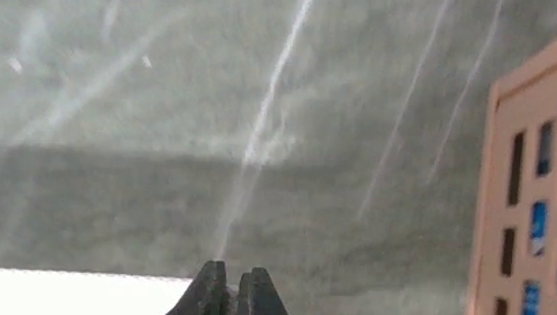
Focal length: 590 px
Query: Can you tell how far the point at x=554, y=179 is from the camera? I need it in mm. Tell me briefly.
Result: Estimated at 145 millimetres.
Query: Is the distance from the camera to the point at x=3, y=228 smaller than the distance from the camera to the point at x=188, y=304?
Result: No.
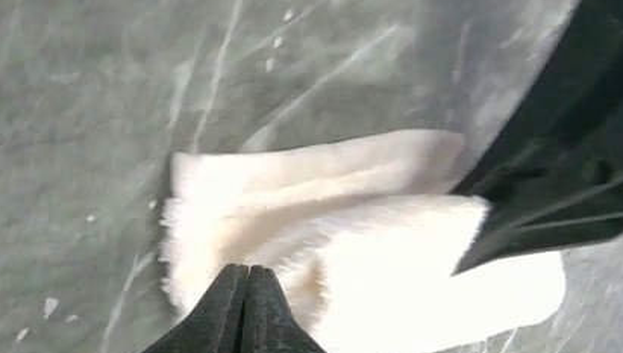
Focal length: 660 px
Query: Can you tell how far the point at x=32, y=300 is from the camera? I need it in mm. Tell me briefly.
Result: Estimated at 213 millimetres.
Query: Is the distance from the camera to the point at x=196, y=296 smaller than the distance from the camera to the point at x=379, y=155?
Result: Yes.
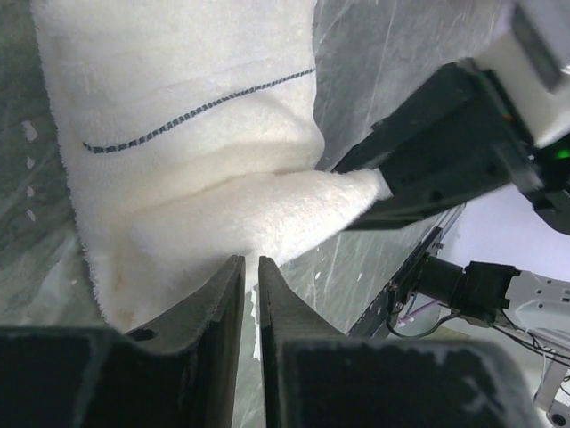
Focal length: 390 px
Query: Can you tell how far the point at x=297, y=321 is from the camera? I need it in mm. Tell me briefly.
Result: Estimated at 84 millimetres.
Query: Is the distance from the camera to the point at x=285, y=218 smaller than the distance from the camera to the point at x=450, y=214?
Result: Yes.
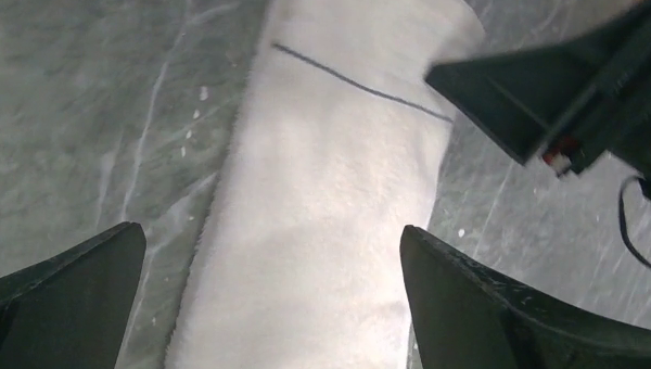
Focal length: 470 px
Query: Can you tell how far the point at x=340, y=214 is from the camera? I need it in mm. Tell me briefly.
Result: Estimated at 295 millimetres.
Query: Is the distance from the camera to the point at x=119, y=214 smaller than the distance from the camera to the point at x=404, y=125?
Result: Yes.
